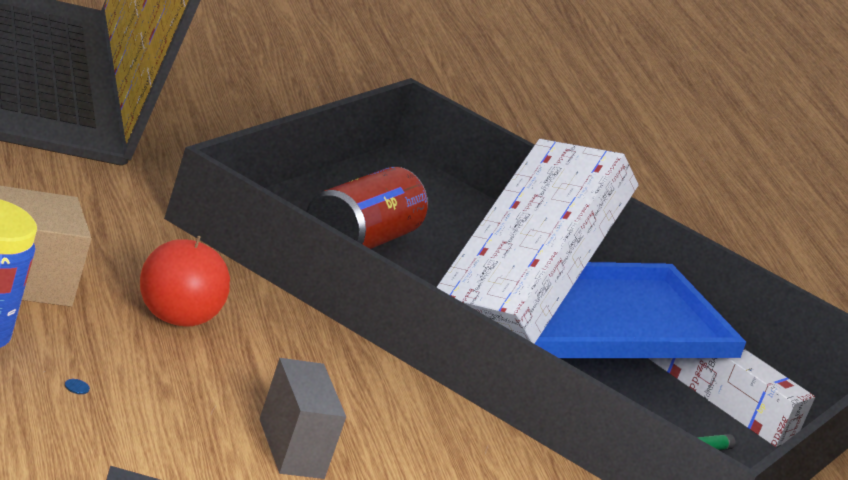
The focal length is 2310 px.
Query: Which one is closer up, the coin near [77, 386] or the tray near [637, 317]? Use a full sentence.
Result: Looking at the coin near [77, 386] and the tray near [637, 317], what sits nearer the lens is the coin.
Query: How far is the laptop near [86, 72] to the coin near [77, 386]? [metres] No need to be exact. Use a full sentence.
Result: distance from the laptop near [86, 72] to the coin near [77, 386] is roughly 0.6 m
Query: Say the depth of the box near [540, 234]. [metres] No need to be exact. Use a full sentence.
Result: The box near [540, 234] sits 2.0 m from the camera.
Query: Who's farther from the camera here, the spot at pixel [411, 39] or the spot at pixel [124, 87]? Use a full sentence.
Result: Given the spot at pixel [411, 39] and the spot at pixel [124, 87], the farther one from the lens is the spot at pixel [411, 39].
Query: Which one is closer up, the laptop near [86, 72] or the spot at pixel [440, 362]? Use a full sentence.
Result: In the depth comparison of the laptop near [86, 72] and the spot at pixel [440, 362], the closer one is the spot at pixel [440, 362].
